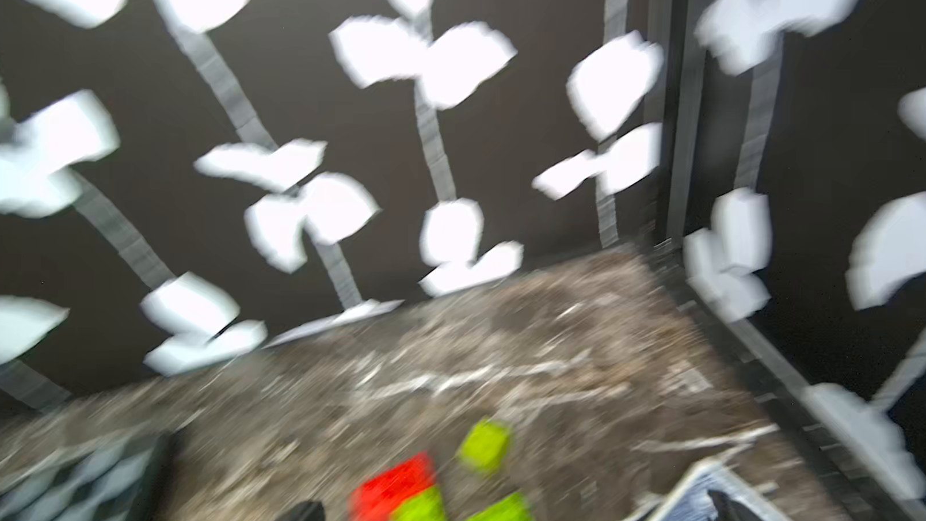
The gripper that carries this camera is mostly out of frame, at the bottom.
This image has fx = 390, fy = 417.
lateral correction for the small lime brick located at (482, 451) (inches) ... 1.2 to the left
the small lime brick located at (482, 451) distance from viewpoint (inches) ... 13.5
